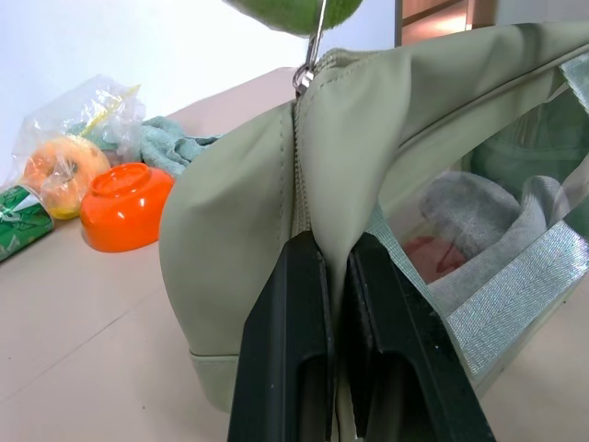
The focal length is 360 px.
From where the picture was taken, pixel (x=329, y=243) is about 80 millimeters away.
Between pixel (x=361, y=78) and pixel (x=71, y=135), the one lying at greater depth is pixel (x=71, y=135).
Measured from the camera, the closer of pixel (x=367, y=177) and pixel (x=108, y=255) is pixel (x=367, y=177).
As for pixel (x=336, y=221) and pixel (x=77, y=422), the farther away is pixel (x=77, y=422).
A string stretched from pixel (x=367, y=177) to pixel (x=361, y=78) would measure 32 millimeters.
